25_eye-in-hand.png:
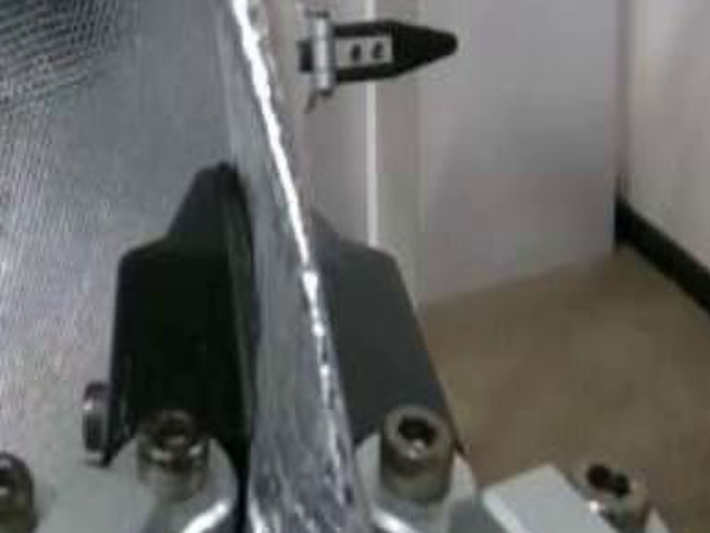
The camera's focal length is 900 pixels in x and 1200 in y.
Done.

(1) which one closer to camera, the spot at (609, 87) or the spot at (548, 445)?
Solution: the spot at (548, 445)
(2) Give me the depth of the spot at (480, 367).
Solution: approx. 1.41 meters
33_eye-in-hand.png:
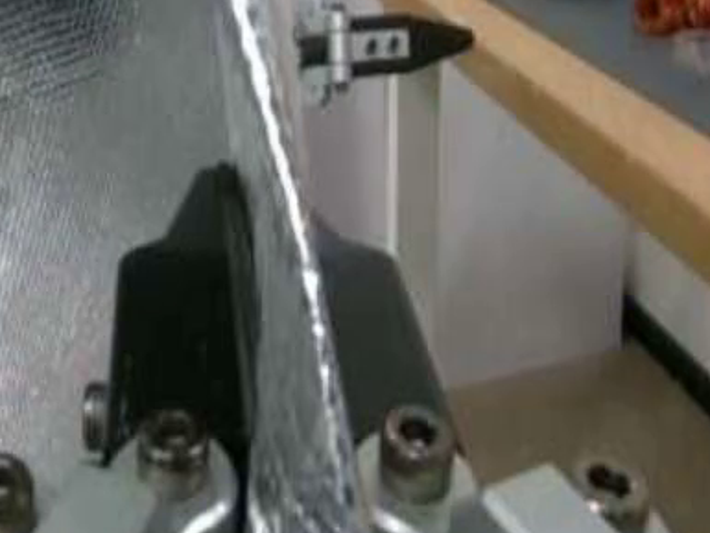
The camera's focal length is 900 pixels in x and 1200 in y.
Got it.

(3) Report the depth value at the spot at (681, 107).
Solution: approx. 0.43 meters
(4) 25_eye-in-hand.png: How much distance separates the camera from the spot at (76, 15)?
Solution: approx. 0.16 meters
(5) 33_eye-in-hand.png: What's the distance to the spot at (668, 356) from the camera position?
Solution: approx. 1.58 meters
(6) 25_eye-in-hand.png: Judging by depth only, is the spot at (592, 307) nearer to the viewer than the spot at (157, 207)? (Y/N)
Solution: N
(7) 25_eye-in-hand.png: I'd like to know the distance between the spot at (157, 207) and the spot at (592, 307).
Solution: approx. 1.39 meters
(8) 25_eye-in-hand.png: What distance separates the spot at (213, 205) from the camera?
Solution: approx. 0.13 meters
